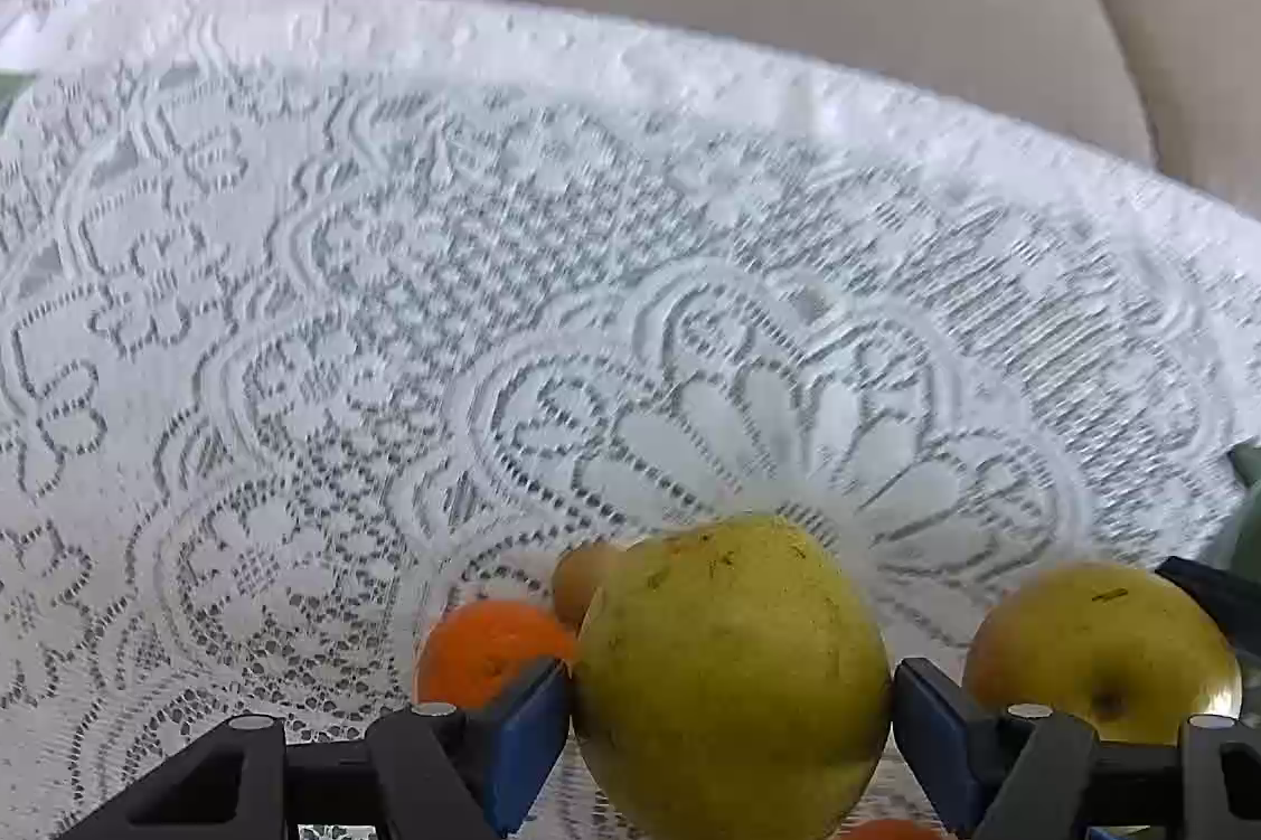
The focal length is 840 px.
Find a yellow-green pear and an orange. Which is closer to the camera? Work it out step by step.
Yellow-green pear: at (732, 691), depth: about 12.9 cm
Orange: at (483, 652), depth: about 20.6 cm
Compare the depths: 12.9 < 20.6
Answer: yellow-green pear
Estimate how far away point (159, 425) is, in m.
0.246
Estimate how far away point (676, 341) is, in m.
0.312
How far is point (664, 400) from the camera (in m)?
0.299
